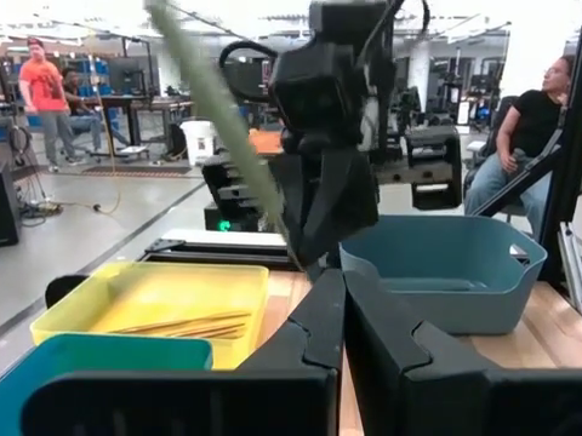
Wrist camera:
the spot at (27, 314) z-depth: 221.8 cm
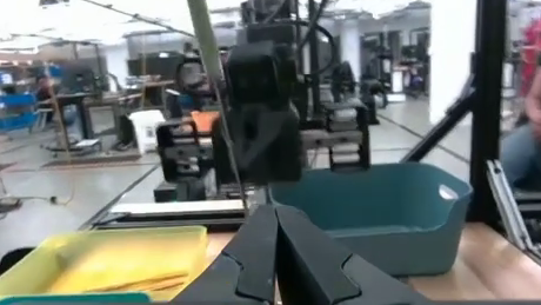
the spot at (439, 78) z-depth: 473.5 cm
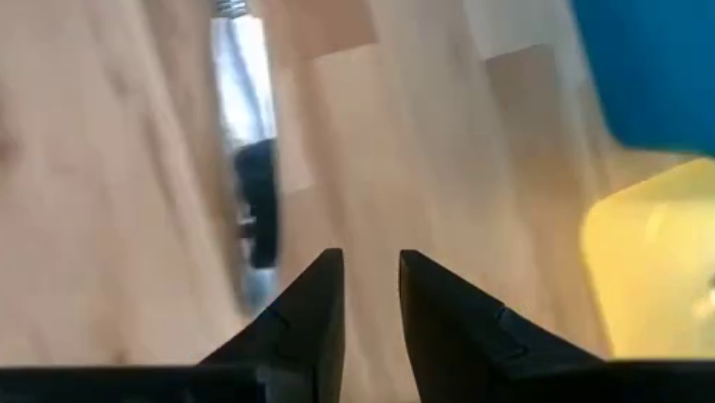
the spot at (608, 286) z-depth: 21.6 cm
